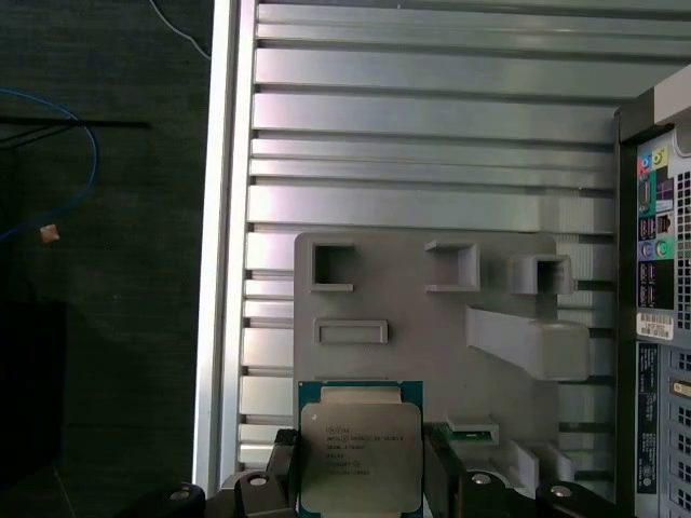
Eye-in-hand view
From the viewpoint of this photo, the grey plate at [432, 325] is 35 cm away.
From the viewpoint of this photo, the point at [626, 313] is 34 cm away.
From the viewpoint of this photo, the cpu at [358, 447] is 14 cm away.
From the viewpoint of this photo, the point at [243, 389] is 35 cm away.
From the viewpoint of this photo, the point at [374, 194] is 36 cm away.
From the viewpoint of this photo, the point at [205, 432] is 35 cm away.
